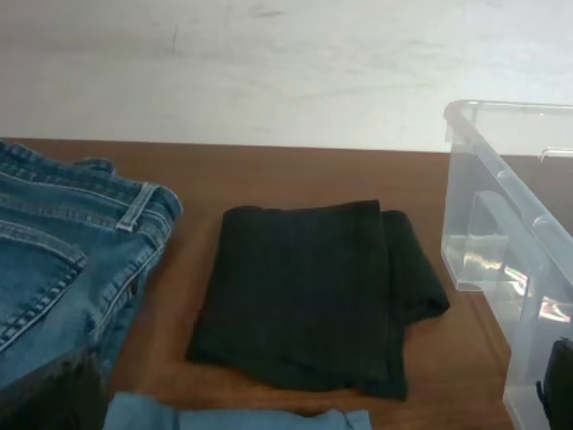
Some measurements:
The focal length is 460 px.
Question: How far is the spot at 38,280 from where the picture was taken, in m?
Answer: 0.322 m

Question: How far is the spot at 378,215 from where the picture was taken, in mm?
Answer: 433 mm

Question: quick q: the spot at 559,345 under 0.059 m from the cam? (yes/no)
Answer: no

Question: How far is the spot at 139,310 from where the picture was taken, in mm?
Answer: 353 mm

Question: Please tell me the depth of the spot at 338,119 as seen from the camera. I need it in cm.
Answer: 60.7 cm

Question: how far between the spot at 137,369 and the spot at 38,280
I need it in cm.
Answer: 9.2 cm

